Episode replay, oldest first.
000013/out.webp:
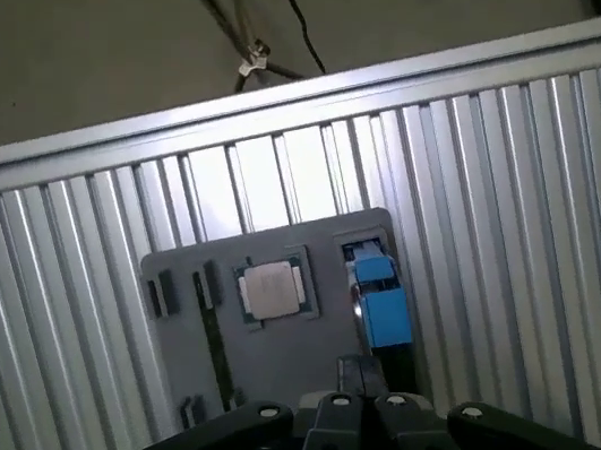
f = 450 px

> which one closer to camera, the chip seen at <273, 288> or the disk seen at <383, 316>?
Measured from the camera, the closer of the chip seen at <273, 288> and the disk seen at <383, 316> is the disk.
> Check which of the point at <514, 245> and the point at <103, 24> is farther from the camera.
Between the point at <514, 245> and the point at <103, 24>, the greater distance from the camera belongs to the point at <103, 24>.
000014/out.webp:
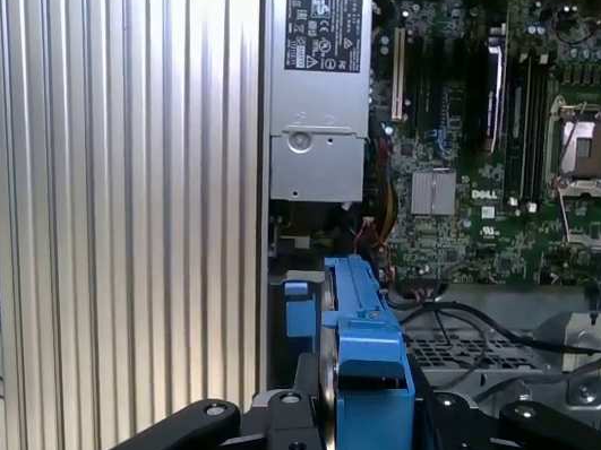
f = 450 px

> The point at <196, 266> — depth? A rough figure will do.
The camera is separated from the point at <196, 266> by 486 mm.
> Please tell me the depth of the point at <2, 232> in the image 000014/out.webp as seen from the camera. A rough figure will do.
The point at <2, 232> in the image 000014/out.webp lies at roughly 489 mm from the camera.
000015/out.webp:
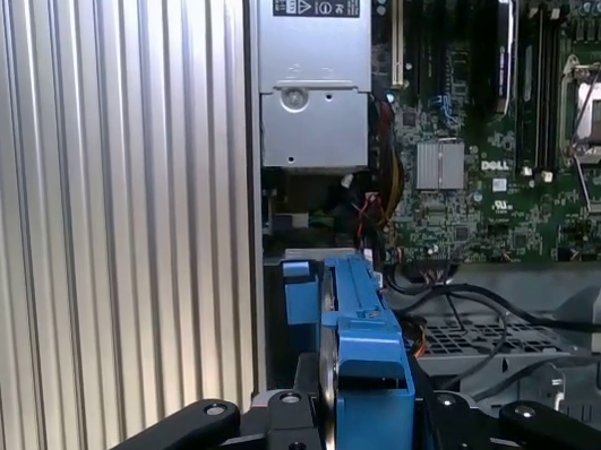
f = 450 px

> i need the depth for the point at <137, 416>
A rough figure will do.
The point at <137, 416> appears at a camera distance of 459 mm.
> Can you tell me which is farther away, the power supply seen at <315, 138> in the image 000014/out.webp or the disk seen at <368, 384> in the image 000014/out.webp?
Comparing the disk seen at <368, 384> in the image 000014/out.webp and the power supply seen at <315, 138> in the image 000014/out.webp, the more distant object is the power supply.
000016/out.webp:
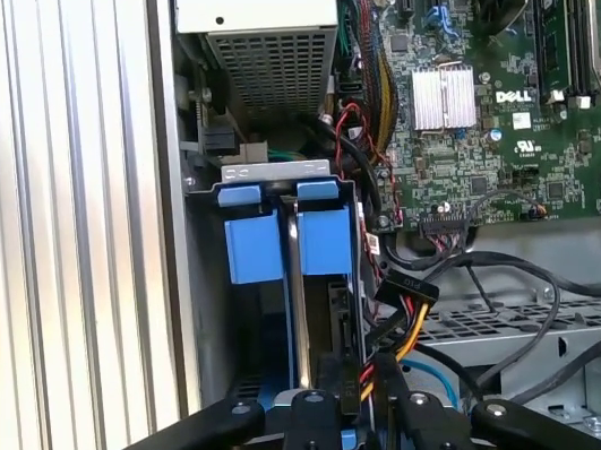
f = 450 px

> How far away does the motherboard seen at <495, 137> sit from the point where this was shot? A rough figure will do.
Looking through the camera, the motherboard seen at <495, 137> is about 317 mm away.
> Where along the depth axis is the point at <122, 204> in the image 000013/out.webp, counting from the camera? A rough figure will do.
The point at <122, 204> in the image 000013/out.webp is at a depth of 376 mm.
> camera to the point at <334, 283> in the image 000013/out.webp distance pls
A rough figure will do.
The camera is separated from the point at <334, 283> in the image 000013/out.webp by 355 mm.
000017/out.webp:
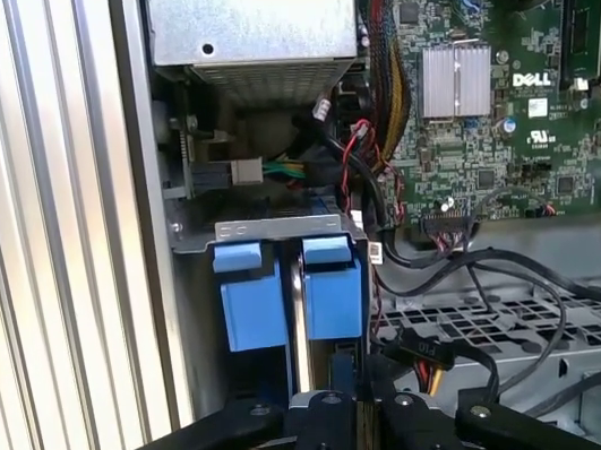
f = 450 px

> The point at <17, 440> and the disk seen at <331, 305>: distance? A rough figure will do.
The distance of the point at <17, 440> from the disk seen at <331, 305> is about 316 mm.
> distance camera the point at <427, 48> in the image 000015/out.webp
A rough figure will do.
The camera sees the point at <427, 48> in the image 000015/out.webp at a depth of 406 mm.
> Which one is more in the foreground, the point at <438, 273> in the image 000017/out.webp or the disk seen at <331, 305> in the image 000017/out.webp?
Between the point at <438, 273> in the image 000017/out.webp and the disk seen at <331, 305> in the image 000017/out.webp, the lens is nearest to the disk seen at <331, 305> in the image 000017/out.webp.
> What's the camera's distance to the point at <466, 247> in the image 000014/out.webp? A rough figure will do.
The camera is separated from the point at <466, 247> in the image 000014/out.webp by 454 mm.
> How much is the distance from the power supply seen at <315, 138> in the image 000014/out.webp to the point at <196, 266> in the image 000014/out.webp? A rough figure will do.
The straight-line distance between the power supply seen at <315, 138> in the image 000014/out.webp and the point at <196, 266> in the image 000014/out.webp is 241 mm.
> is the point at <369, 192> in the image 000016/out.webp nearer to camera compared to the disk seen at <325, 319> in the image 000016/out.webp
No.
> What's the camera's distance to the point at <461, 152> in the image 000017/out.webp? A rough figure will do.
The scene depth at the point at <461, 152> in the image 000017/out.webp is 295 mm.
